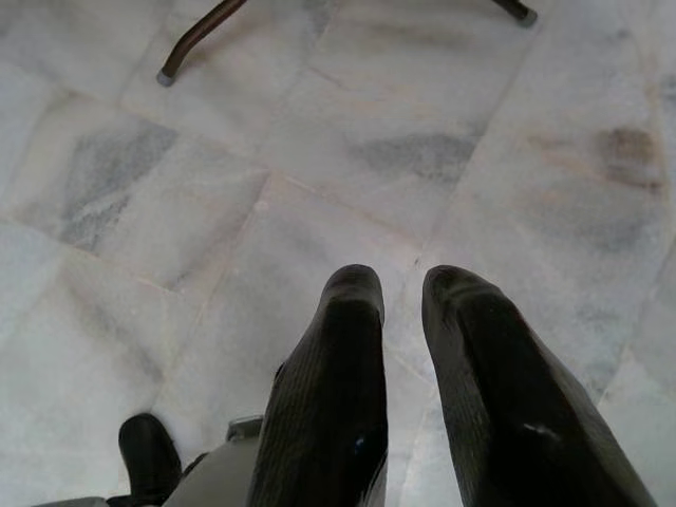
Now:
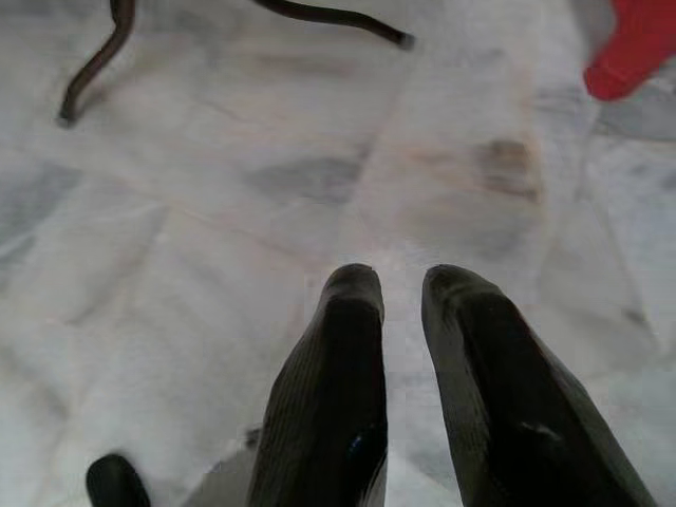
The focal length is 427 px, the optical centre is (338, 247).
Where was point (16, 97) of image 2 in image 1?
[114, 54]
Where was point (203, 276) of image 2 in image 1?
[305, 247]
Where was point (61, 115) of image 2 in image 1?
[164, 75]
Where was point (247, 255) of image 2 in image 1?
[352, 228]
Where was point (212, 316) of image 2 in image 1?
[315, 289]
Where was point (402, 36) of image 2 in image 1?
[527, 11]
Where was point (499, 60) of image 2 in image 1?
[624, 43]
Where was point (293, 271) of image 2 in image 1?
[400, 249]
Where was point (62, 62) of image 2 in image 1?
[162, 20]
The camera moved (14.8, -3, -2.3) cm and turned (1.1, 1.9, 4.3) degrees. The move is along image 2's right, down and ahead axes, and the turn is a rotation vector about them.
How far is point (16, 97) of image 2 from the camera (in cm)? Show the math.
Match in image 1: (114, 54)
Lens distortion: small
With the camera's turn undone = (114, 54) rotated by (-1.1, -1.9, -4.3) degrees = (84, 78)
Shift in x = 84 - 16 = 68 px
Pixels from centre = 84 - 338 = -254 px
Depth = (focal length * move right - pixels from centre * move ahead) / shift = (427 * 14.8 - (-254) * (-2.3)) / 68 = (6319.6 - 584.2) / 68 = 5735.4 / 68 = 84.3 cm
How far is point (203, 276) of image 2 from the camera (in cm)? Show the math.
Match in image 1: (305, 247)
Lens distortion: small
With the camera's turn undone = (305, 247) rotated by (-1.1, -1.9, -4.3) degrees = (291, 258)
Shift in x = 291 - 203 = 88 px
Pixels from centre = 291 - 338 = -47 px
Depth = (focal length * move right - pixels from centre * move ahead) / shift = (427 * 14.8 - (-47) * (-2.3)) / 88 = (6319.6 - 108.1) / 88 = 6211.5 / 88 = 70.6 cm
